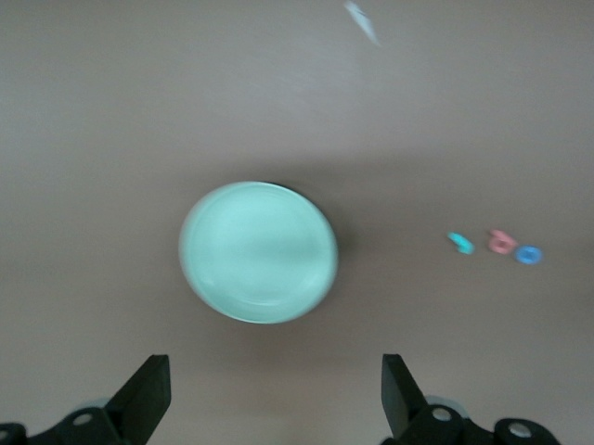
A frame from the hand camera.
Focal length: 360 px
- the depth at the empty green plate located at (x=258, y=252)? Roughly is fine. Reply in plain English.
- 49 centimeters from the camera.
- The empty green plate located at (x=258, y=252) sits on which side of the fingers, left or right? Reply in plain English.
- The answer is left.
